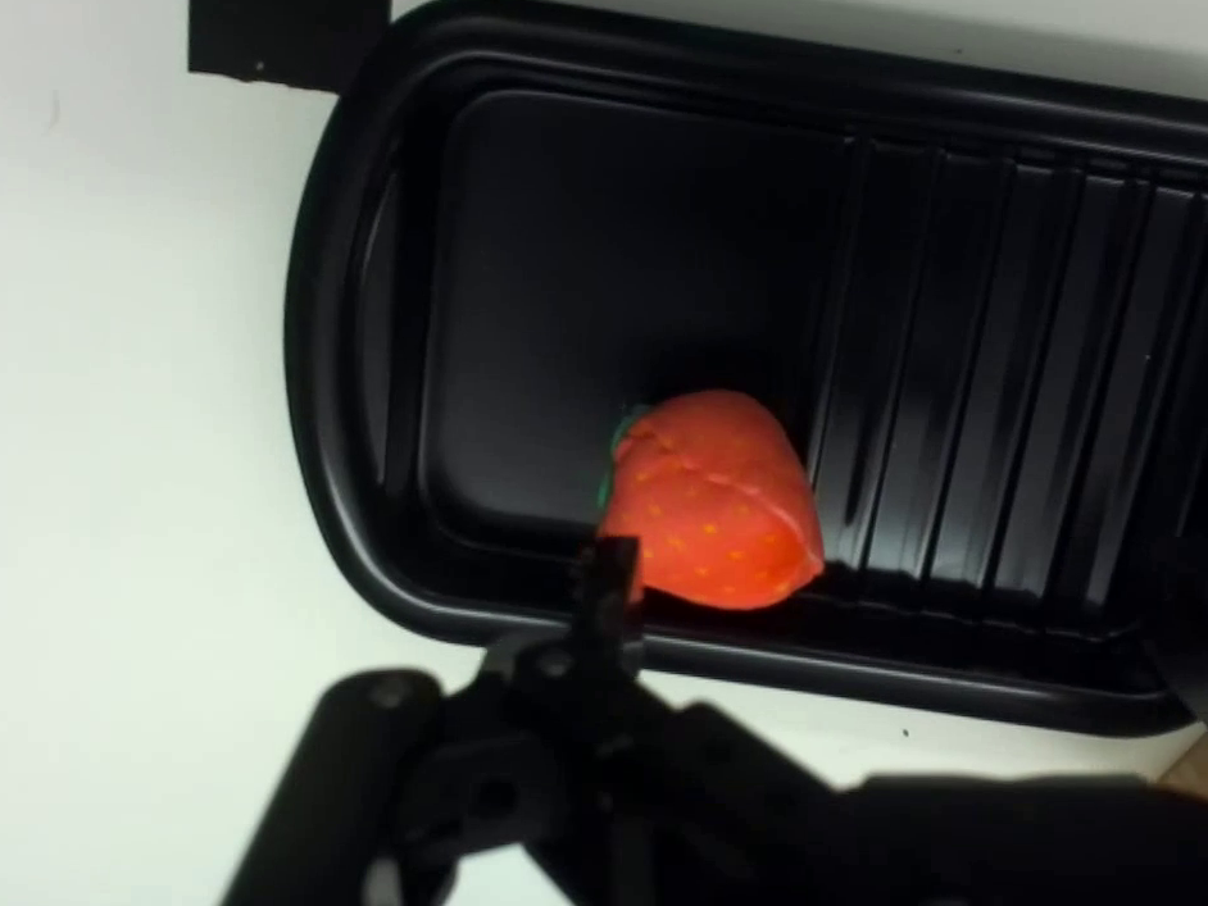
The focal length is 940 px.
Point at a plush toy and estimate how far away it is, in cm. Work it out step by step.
Position in the image: (708, 494)
Opposite edges: (683, 397), (725, 608)
Size in pixels = √((725 - 683)² + (608 - 397)²) = 215 px
Physical size ≈ 5.0 cm
Depth = focal length · physical size / size in pixels = 940 · 5.0 / 215 = 21.9 cm
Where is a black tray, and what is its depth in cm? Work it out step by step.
Position in the image: (1032, 280)
Opposite edges: (784, 686), (879, 55)
Size in pixels = √((879 - 784)² + (686 - 55)²) = 638 px
Physical size ≈ 15.5 cm
Depth = focal length · physical size / size in pixels = 940 · 15.5 / 638 = 22.8 cm
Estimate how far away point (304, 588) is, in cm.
27.0
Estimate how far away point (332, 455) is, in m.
0.234
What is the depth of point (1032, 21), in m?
0.228
